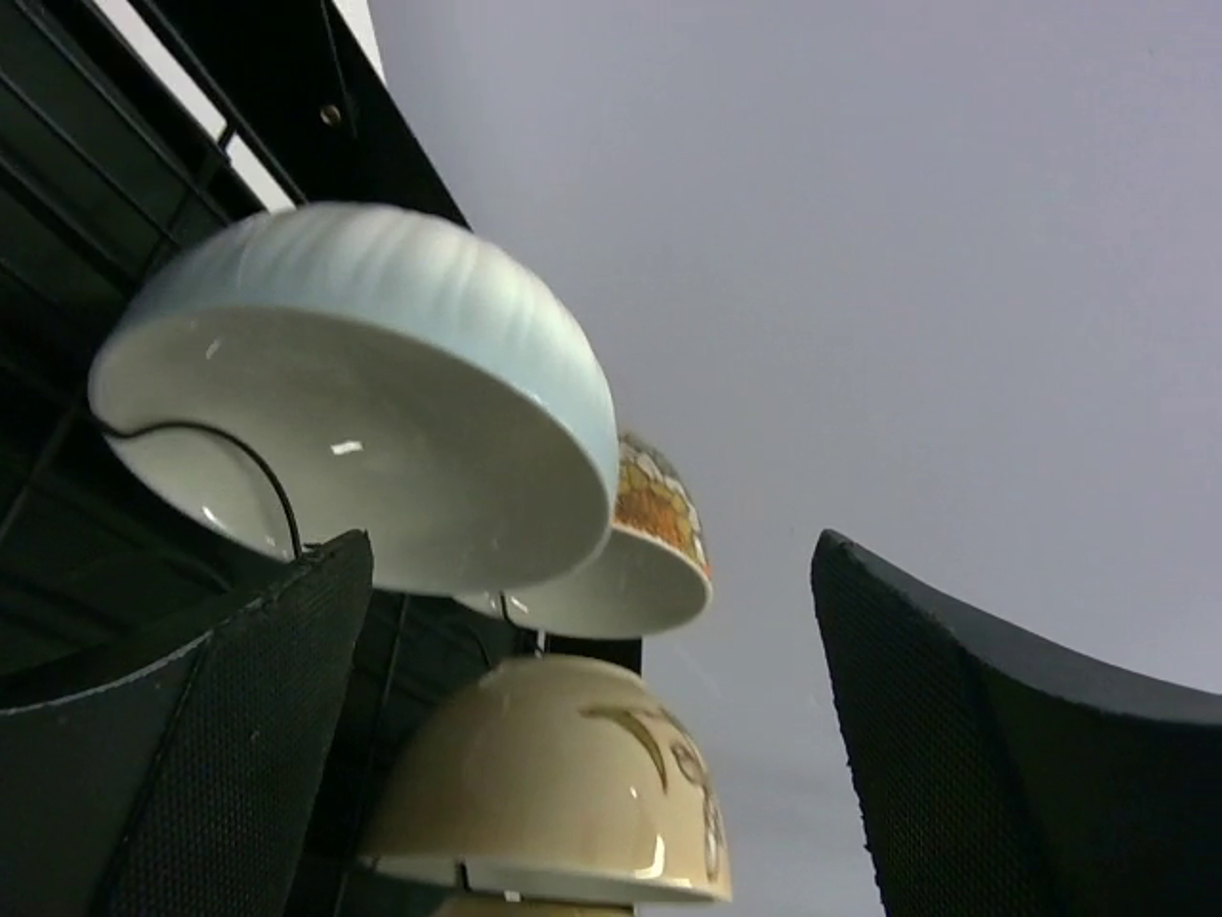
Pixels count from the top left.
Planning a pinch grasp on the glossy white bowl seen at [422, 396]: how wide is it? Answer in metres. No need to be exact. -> It's about 0.10 m across.
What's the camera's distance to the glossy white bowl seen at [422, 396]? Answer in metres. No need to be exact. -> That's 0.15 m.
